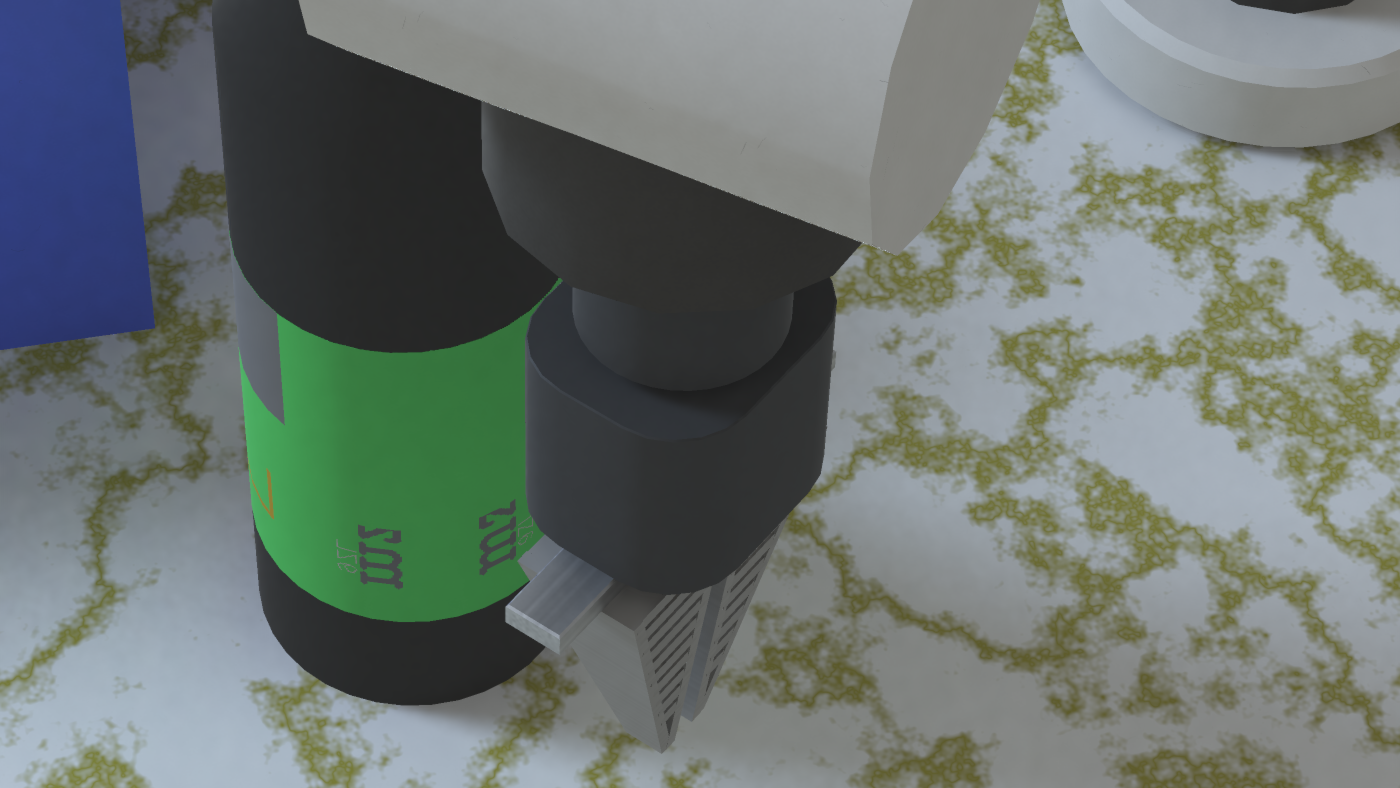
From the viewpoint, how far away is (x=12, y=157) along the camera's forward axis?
1.18 m

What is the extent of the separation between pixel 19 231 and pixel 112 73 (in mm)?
67

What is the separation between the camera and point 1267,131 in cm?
129.8

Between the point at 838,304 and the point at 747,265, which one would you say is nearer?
the point at 747,265

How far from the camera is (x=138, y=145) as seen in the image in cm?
129.3

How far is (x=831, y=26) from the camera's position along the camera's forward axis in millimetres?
683

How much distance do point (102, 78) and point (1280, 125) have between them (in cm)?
36.5

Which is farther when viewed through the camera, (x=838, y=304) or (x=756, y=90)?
(x=838, y=304)

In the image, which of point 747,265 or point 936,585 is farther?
point 936,585

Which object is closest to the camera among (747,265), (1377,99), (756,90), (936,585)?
(756,90)

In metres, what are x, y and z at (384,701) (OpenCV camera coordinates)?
(-0.087, 0.085, 1.169)

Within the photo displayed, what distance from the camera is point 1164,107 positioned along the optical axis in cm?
130.5

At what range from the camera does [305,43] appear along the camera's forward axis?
3.224ft

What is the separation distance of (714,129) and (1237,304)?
58.7cm

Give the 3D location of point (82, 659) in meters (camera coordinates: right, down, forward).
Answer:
(-0.171, 0.073, 1.176)

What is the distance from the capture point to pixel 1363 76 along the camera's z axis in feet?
4.21

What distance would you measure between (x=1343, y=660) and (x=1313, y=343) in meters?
0.11

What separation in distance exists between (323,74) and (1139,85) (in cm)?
39.3

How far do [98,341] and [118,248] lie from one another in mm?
39

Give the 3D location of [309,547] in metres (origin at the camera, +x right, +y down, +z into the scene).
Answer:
(-0.103, 0.041, 1.126)

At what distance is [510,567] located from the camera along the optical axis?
1.14 metres

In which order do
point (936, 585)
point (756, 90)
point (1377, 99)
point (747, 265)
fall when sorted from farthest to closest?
point (1377, 99)
point (936, 585)
point (747, 265)
point (756, 90)

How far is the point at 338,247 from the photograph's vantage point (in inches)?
40.15
